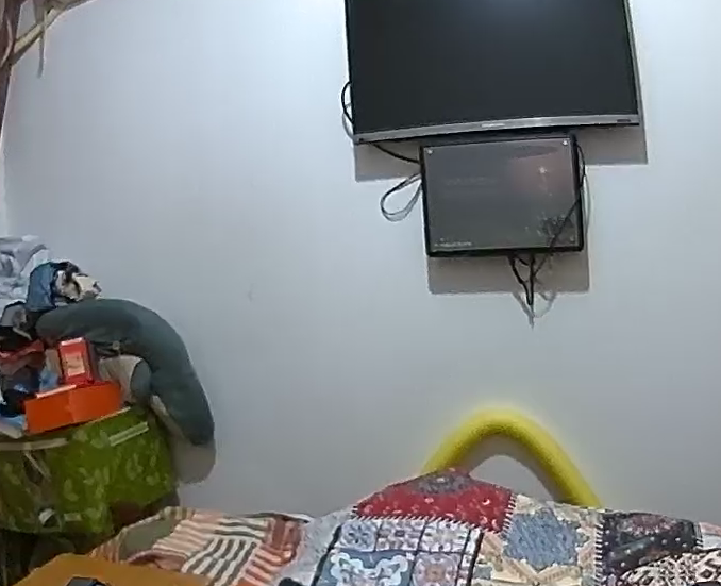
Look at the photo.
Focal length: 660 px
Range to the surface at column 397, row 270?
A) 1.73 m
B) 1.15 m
A

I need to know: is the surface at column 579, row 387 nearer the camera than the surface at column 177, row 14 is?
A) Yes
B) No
A

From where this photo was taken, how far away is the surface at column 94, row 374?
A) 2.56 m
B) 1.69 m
B

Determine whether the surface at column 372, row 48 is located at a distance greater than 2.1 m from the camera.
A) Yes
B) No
B

